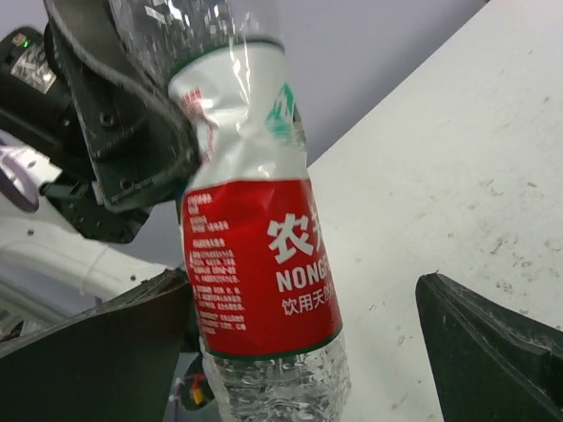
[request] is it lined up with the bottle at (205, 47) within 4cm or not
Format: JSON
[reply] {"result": false}
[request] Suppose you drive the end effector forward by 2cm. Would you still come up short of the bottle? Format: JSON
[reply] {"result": true}
